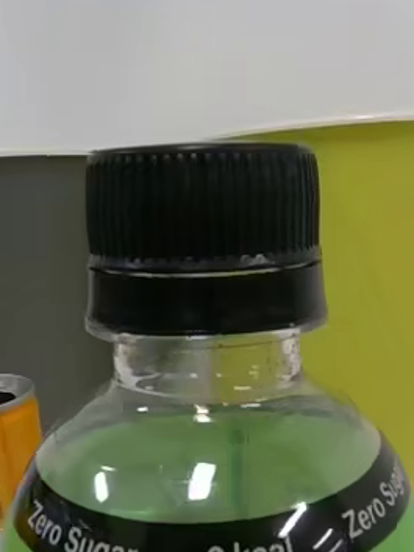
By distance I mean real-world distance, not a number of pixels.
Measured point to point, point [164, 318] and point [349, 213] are 216 millimetres apart.
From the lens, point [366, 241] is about 293 millimetres away.
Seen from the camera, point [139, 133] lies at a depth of 509 millimetres.
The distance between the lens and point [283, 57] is 471 millimetres.
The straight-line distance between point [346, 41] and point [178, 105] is 132 millimetres.
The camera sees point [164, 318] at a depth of 90 millimetres.
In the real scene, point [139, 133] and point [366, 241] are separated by 269 millimetres, point to point.
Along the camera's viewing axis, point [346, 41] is 458 millimetres out.
